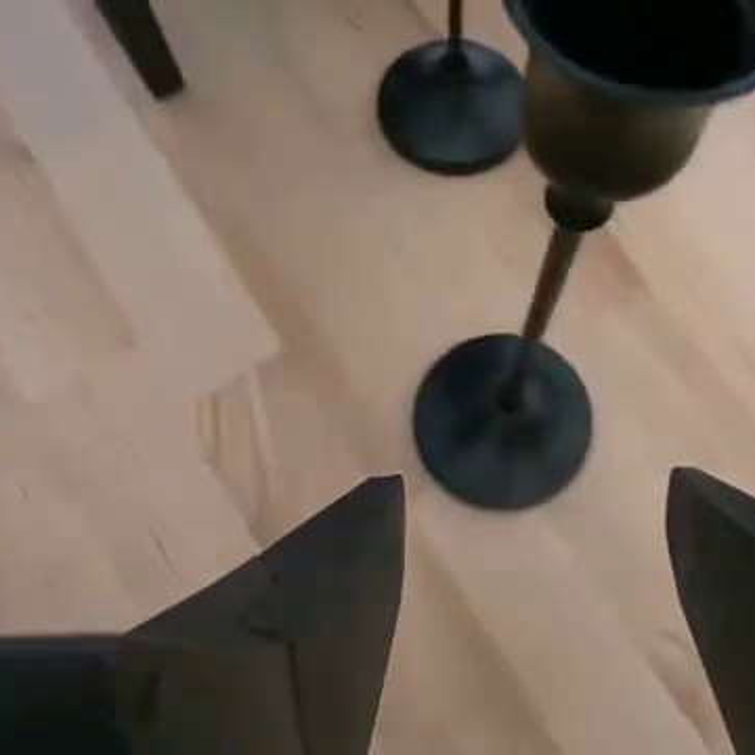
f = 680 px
Which horizontal and vertical shift centers the end effector on the black candle stick holder near (640, 61)? Reply in plain English.

Shift it 0.7 cm to the right and 6.2 cm up.

From the camera, how far is the black candle stick holder near (640, 61)? Reply in plain English.

That's 7.4 cm.

